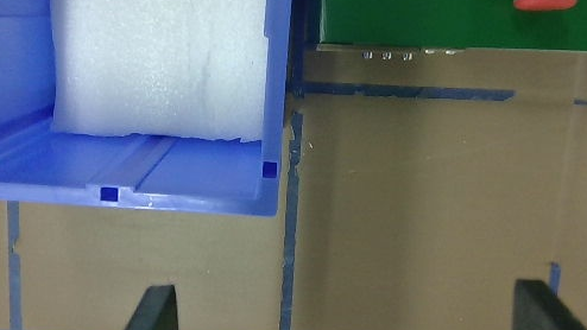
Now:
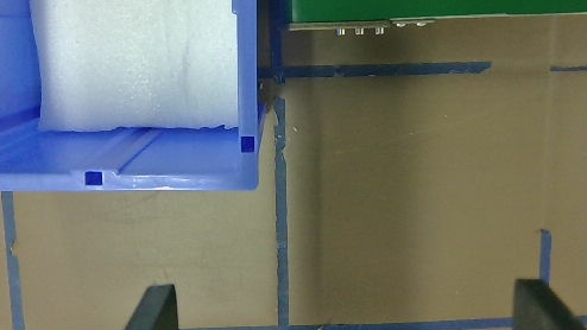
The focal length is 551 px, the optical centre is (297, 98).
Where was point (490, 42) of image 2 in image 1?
[515, 71]
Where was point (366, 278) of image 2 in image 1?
[371, 299]
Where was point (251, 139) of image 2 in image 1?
[274, 165]
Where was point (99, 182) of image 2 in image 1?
[114, 198]
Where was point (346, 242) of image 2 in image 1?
[353, 262]
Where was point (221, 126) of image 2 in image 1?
[237, 139]
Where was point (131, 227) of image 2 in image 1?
[137, 233]
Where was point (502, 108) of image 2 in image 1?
[521, 138]
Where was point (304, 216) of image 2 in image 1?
[313, 234]
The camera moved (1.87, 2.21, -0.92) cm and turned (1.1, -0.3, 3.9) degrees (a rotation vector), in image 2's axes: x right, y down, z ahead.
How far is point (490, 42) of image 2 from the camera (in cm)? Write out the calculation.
Same point in image 1: (515, 71)
Lens distortion: small
Corrected for the turn = (515, 71) rotated by (-1.1, 0.3, -3.9) degrees = (516, 67)
Shift in x = 516 − 490 = 26 px
Pixels from centre = 516 − 297 = 219 px
Depth = (focal length × move right − pixels from centre × move ahead) / shift = (551 × 1.87 − 219 × (-0.92)) / 26 = (1030.37 − (-201.48)) / 26 = 1231.85 / 26 = 47.4 cm
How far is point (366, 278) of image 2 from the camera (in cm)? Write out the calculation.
Same point in image 1: (371, 299)
Lens distortion: small
Corrected for the turn = (371, 299) rotated by (-1.1, 0.3, -3.9) degrees = (388, 306)
Shift in y = 306 − 278 = 28 px
Pixels from centre = 306 − 98 = 208 px
Depth = (focal length × move down − pixels from centre × move ahead) / shift = (551 × 2.21 − 208 × (-0.92)) / 28 = (1217.71 − (-191.36)) / 28 = 1409.07 / 28 = 50.3 cm
